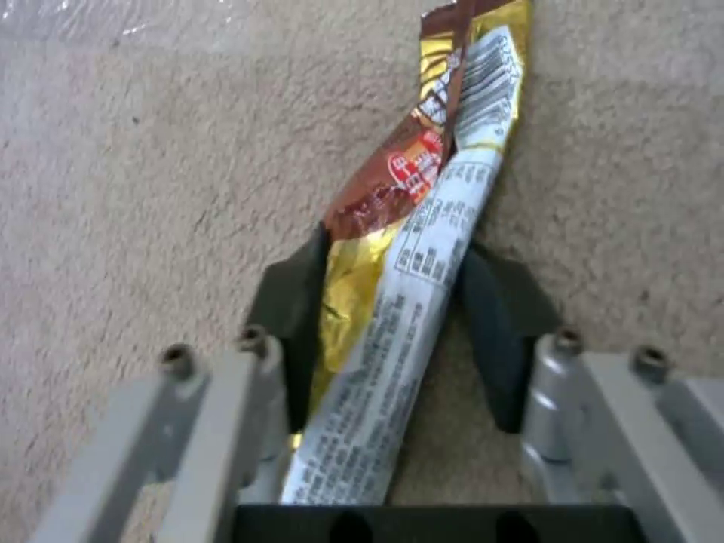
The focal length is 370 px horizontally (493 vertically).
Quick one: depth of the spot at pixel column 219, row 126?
about 16.8 centimetres

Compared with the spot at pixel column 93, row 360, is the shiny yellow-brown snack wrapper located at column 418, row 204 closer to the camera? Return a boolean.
true

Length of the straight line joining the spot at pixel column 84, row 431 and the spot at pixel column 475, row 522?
about 17.4 centimetres

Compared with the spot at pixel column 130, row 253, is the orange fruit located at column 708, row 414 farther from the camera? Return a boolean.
can't see any orange fruit

